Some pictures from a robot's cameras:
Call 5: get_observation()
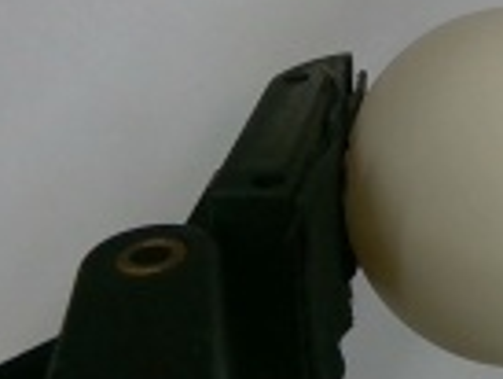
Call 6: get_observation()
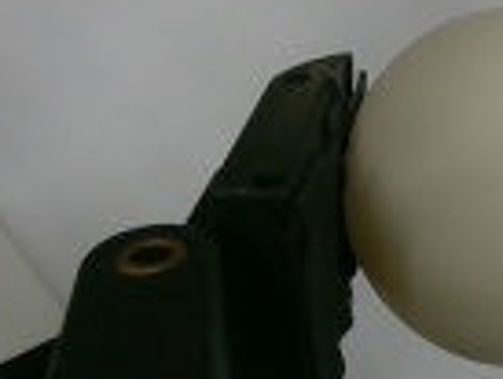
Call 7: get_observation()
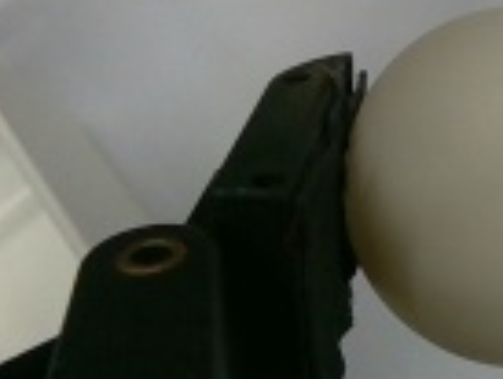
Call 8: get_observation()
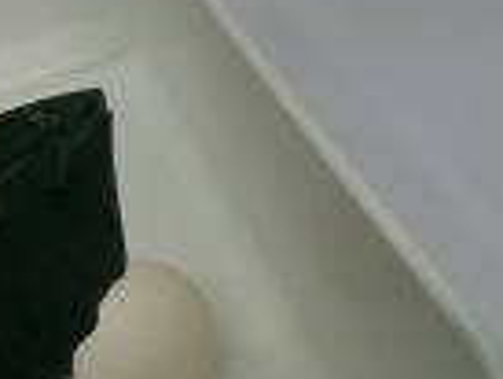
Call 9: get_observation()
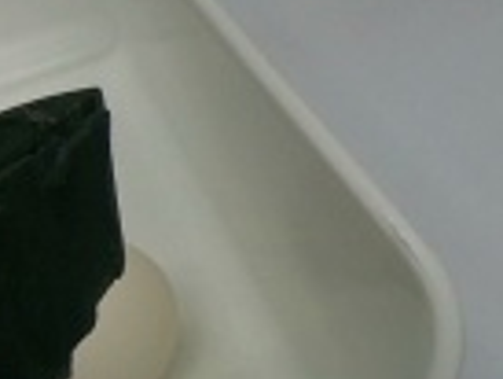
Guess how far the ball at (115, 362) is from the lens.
198 mm.

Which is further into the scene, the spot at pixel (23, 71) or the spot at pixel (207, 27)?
The spot at pixel (23, 71).

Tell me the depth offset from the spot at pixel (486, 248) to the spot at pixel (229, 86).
-58 mm.

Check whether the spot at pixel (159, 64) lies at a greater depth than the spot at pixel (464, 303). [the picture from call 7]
Yep.

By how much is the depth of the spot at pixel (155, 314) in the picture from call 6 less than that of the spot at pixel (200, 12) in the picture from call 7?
224 mm.

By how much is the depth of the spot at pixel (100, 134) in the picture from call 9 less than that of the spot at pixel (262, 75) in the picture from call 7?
191 mm.

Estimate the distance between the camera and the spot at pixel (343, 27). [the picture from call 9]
305 mm.

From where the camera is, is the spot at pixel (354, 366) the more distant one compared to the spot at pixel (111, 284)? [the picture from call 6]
Yep.

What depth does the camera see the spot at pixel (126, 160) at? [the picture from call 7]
285 mm.

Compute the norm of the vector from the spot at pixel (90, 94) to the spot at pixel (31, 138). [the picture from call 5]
22 mm.

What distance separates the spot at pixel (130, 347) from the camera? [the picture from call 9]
200 mm.

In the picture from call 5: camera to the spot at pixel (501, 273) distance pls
78 mm.

